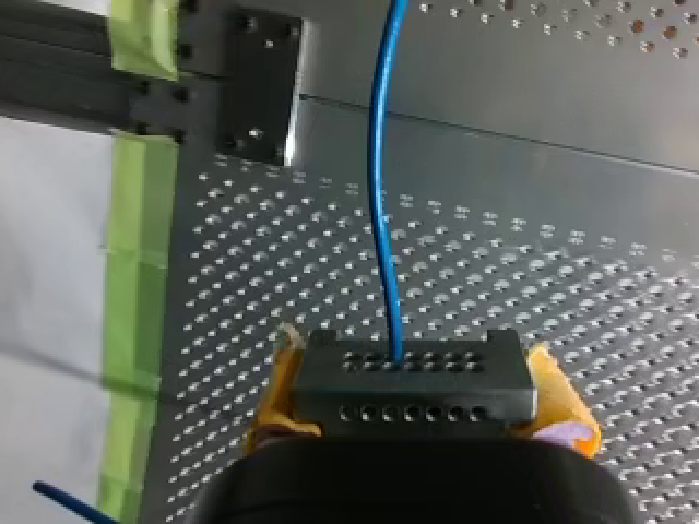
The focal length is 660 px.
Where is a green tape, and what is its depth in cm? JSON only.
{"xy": [138, 219], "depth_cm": 50.2}
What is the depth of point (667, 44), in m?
0.403
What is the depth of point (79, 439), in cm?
57.2
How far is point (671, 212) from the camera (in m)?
0.429
